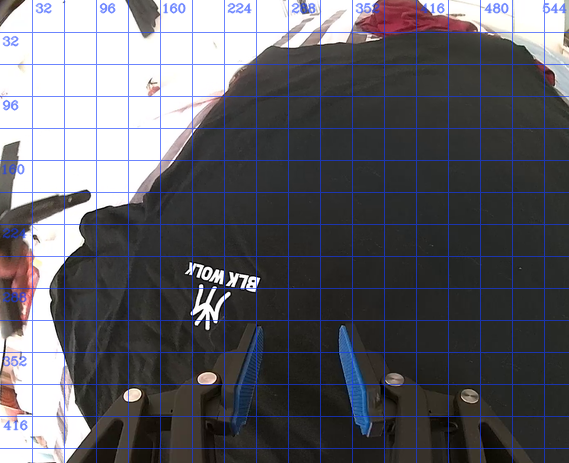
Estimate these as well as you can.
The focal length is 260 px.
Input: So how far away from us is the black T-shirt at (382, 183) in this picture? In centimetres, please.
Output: 19 centimetres
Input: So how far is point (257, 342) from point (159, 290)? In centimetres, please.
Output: 15 centimetres
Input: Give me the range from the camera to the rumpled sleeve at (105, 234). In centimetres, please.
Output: 29 centimetres
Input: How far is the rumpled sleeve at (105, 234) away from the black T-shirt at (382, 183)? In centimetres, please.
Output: 34 centimetres
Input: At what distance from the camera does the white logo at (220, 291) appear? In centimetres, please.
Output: 19 centimetres
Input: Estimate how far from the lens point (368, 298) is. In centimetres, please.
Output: 15 centimetres
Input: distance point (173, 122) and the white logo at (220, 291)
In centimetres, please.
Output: 38 centimetres
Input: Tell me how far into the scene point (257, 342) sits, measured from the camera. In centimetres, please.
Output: 10 centimetres
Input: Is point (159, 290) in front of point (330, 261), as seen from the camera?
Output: Nope
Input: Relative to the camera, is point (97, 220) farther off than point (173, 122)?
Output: Nope
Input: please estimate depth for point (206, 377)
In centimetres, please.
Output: 7 centimetres
